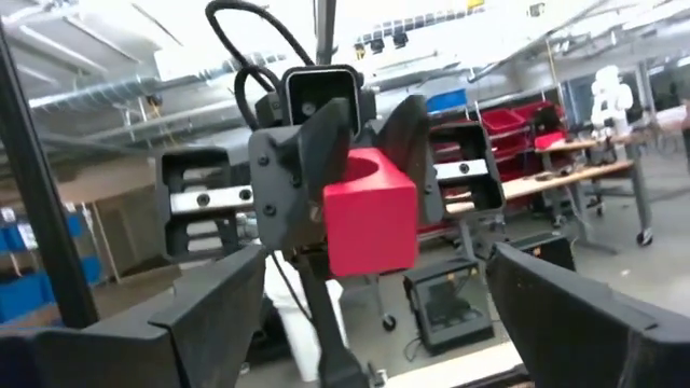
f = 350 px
Hey, is the hand aimed at the small red plastic block at [370, 213] to within about 0.91 inches? -> yes
